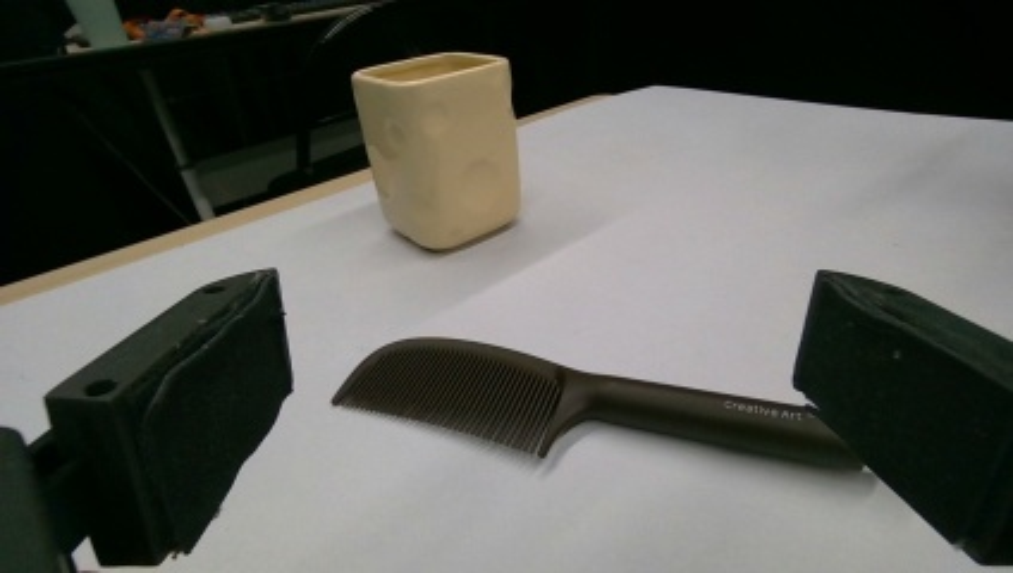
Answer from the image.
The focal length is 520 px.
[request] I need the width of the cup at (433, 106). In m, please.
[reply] 0.099
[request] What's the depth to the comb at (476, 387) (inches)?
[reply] 8.9
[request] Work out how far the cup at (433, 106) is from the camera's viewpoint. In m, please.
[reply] 0.293
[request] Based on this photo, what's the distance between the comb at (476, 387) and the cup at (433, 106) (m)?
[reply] 0.164
